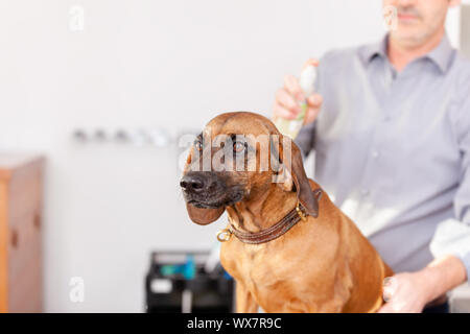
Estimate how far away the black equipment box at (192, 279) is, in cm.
170.3
